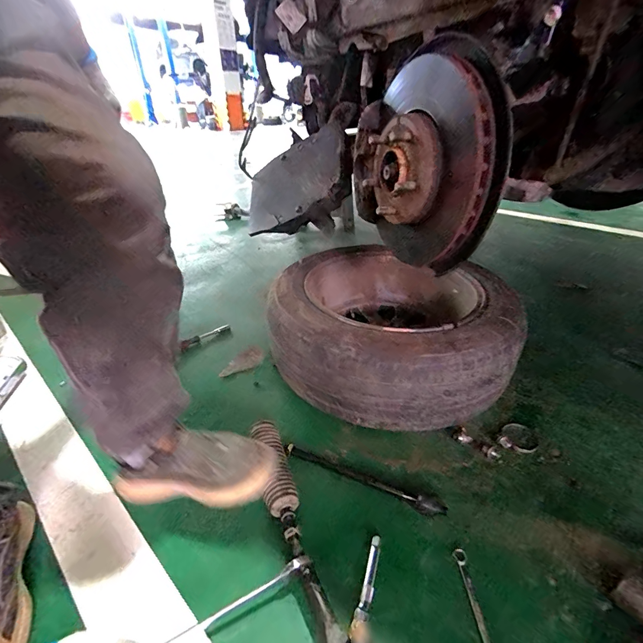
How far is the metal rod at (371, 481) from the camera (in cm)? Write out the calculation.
Edge pixels: (285, 451), (447, 512)
True size ≈ 31.3 cm
Apparent size = sqrt((447 - 285)^2 + (512 - 451)^2) = 173 px
Focal length ≈ 340 px
Distance = focal length * true size / apparent size = 340 * 31.3 / 173 = 61.5 cm
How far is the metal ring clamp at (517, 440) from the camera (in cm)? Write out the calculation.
Edge pixels: (495, 439), (539, 439)
True size ≈ 8.7 cm
Apparent size = 539 - 495 = 44 px
Distance = focal length * true size / apparent size = 340 * 8.7 / 44 = 67.2 cm
